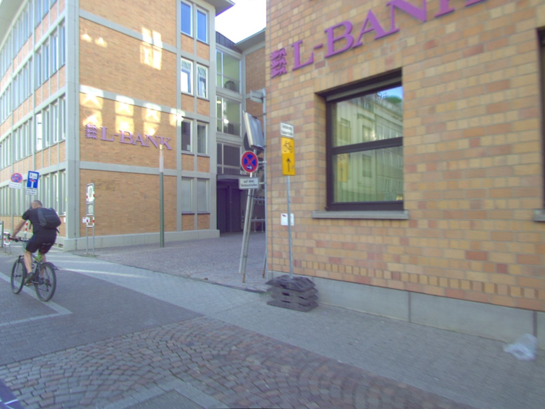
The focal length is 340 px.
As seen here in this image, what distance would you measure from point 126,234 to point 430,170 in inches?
565

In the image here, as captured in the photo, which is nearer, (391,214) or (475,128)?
(475,128)

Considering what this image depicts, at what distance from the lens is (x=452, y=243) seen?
4.51 meters

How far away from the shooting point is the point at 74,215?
1390 cm

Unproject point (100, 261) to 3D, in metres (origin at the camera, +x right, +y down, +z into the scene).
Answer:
(-5.88, 1.90, 11.33)

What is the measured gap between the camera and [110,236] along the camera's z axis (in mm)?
15112

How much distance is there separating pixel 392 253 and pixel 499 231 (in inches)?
52.2

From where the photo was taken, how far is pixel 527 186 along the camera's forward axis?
4.04 metres

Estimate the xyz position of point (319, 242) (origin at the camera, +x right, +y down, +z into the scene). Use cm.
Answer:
(79, 62, 583)

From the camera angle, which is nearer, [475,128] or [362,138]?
[475,128]

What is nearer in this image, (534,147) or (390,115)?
(534,147)

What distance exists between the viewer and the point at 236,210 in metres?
25.8

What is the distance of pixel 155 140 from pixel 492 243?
15.8 metres

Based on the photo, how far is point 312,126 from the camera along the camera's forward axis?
5920 millimetres

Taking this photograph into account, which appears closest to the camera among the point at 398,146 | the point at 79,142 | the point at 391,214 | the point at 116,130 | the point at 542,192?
the point at 542,192

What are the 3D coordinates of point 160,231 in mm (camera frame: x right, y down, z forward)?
(-4953, 1165, 14731)

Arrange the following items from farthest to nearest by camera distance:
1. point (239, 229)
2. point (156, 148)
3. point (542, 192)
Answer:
point (239, 229) → point (156, 148) → point (542, 192)

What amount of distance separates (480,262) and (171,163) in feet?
51.6

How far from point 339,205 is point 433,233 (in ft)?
5.62

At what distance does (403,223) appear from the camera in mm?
4923

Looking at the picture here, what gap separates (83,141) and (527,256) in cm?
1546

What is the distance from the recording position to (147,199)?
16587 mm

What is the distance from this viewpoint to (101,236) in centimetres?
1479
